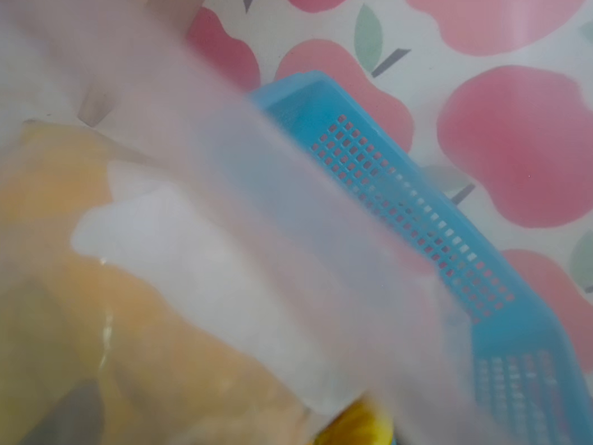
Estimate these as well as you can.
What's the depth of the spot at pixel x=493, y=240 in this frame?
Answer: Looks like 51.9 centimetres.
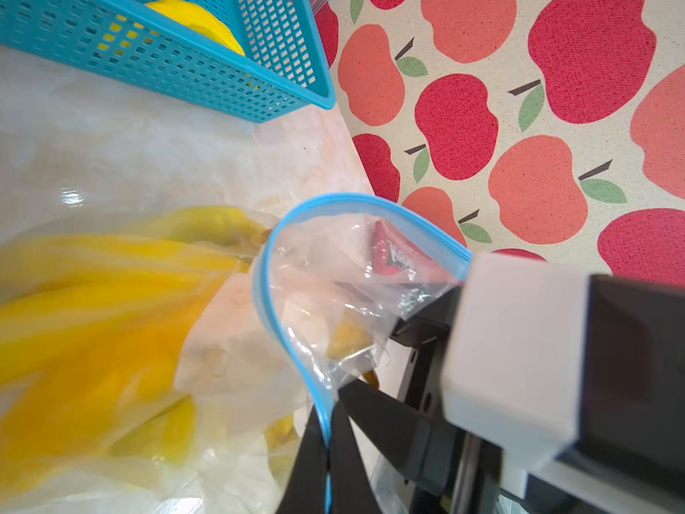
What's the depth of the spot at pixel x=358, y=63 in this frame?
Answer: Looks like 62.5 centimetres.
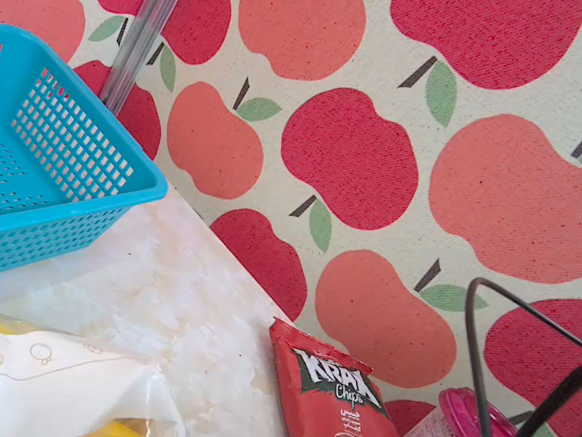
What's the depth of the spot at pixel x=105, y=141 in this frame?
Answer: Looks like 47.6 centimetres.
